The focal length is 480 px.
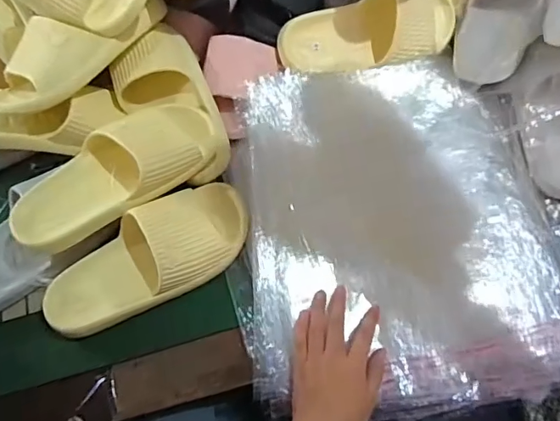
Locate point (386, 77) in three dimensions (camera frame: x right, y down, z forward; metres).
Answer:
(0.144, -0.180, 0.647)

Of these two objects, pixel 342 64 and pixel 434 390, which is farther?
pixel 342 64

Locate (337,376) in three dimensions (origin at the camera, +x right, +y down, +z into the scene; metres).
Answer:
(0.058, 0.167, 0.481)

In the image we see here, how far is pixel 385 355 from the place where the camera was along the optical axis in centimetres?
50.8

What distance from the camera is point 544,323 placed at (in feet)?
1.70

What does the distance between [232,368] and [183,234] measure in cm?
15.8

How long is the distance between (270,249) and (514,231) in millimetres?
289

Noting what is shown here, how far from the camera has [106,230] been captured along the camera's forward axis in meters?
0.56

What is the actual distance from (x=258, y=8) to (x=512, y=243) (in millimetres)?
441

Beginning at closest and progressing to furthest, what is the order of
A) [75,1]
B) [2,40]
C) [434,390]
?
[434,390] → [75,1] → [2,40]

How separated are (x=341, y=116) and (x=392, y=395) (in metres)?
0.33

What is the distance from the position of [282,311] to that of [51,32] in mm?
416

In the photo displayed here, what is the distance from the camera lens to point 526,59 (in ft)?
2.03

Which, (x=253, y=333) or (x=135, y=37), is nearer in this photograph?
(x=253, y=333)

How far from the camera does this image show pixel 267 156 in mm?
576

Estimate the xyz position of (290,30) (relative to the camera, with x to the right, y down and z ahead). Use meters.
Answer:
(0.014, -0.238, 0.635)

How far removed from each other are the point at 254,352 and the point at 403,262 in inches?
7.75

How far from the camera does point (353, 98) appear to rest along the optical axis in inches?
23.90

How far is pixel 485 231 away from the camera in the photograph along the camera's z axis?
1.840 ft

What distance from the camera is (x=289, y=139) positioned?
59.0 cm

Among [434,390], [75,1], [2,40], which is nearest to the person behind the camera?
[434,390]

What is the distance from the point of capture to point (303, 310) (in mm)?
528

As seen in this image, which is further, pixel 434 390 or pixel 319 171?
pixel 319 171
